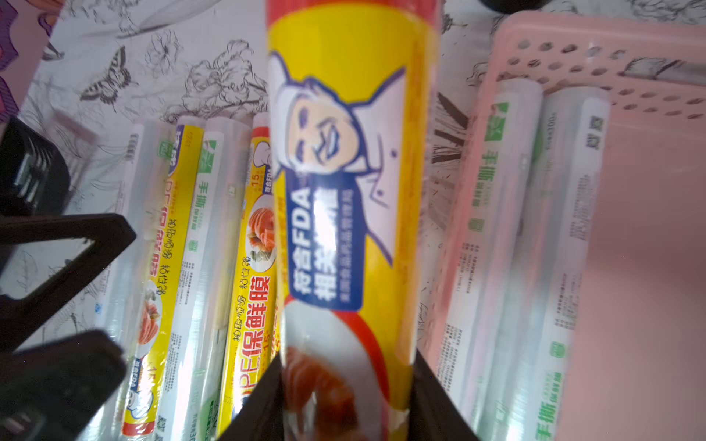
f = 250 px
Question: Give me the depth of the yellow roll seen at (344,192). Report lengths in cm.
Answer: around 5.1 centimeters

Question: the spot at pixel (516,341) or the rolls seen at (192,248) nearer to camera
Answer: the spot at pixel (516,341)

Question: So how far away from us is the spot at pixel (182,83) in this picture? Report lengths in cm.
Answer: around 31.5 centimeters

Question: The spot at pixel (320,253) and the spot at pixel (184,323): how much farther off is the second one? Report lengths in cm.
Answer: around 17.1 centimeters

Question: Say how far the yellow roll seen at (344,192) is from the rolls seen at (192,248). Report lengths in cm.
Answer: around 23.2 centimeters

Question: Which is at a greater distance from the camera, the spot at pixel (120,325) or the spot at pixel (313,427)?
Answer: the spot at pixel (120,325)

